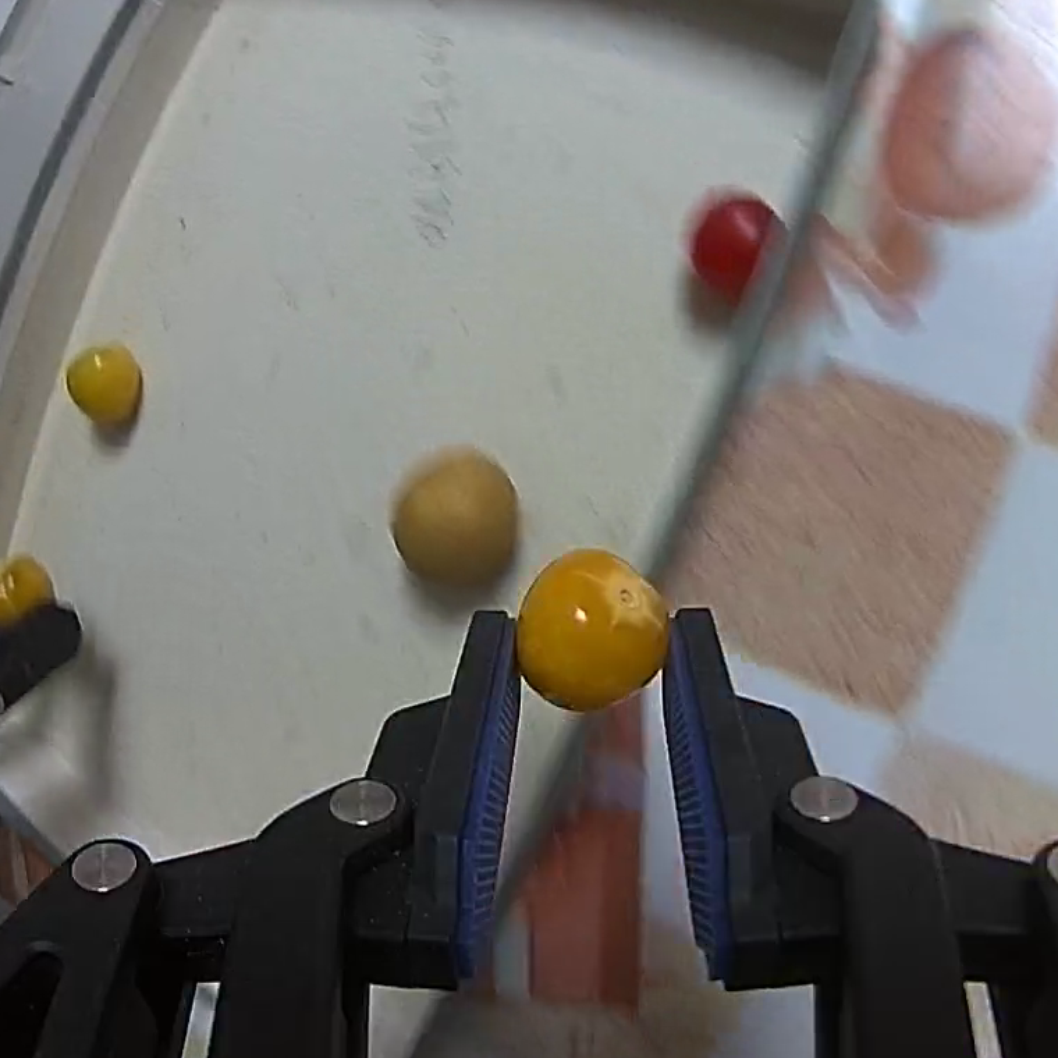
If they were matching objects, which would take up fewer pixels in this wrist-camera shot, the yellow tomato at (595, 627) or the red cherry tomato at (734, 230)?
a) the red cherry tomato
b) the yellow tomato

a

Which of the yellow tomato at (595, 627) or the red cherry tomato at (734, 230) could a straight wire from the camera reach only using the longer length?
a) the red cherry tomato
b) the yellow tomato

a

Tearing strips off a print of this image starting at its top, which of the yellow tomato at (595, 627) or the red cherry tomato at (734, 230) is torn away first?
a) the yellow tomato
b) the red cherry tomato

b

